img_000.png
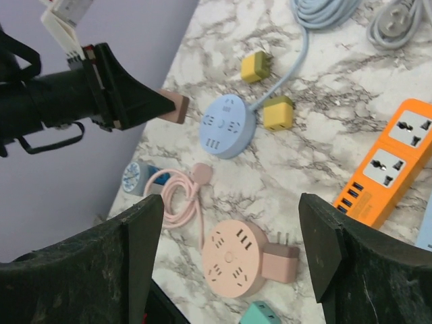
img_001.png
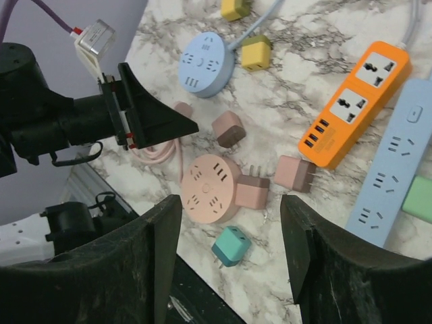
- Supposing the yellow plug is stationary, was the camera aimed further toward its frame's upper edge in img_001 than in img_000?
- No
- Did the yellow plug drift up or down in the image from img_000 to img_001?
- Up
